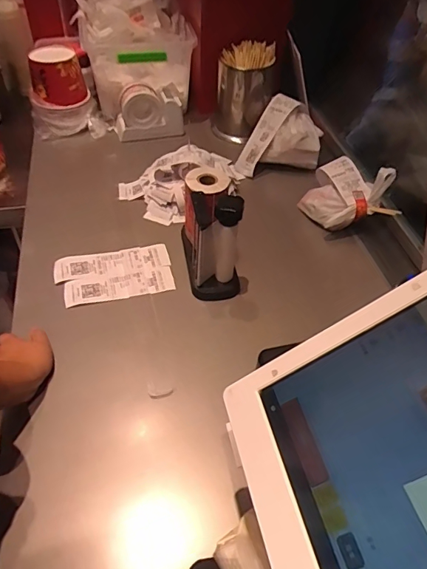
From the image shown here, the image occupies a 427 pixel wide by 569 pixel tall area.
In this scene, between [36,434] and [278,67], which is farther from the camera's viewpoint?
[278,67]

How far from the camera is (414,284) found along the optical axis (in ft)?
1.057

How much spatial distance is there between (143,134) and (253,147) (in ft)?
0.875

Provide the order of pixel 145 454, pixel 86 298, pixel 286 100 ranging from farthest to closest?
pixel 286 100 → pixel 86 298 → pixel 145 454

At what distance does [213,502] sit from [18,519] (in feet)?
0.702

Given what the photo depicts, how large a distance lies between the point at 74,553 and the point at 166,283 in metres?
0.390

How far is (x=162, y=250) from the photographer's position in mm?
756

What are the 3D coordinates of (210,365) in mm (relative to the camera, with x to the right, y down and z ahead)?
(-5, 115, 616)

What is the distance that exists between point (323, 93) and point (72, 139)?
59.2 centimetres

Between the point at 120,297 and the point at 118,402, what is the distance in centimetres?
17.9

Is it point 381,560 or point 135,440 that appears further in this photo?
point 135,440

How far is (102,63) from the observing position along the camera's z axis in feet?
3.263

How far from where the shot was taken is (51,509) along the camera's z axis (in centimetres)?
47.7

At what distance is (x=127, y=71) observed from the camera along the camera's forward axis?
1070mm

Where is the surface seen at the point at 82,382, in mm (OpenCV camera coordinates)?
(-179, 134, 591)

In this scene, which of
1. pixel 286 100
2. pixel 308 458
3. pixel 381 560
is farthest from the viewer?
pixel 286 100

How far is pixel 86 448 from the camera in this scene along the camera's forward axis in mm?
530

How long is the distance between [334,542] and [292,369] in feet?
0.399

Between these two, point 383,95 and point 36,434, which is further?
point 383,95

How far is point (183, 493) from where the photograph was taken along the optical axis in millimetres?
498

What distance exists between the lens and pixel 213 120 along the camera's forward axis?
3.461 ft

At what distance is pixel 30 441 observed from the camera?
0.529 meters

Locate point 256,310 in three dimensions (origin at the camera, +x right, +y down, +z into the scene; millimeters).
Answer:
(69, 42, 691)
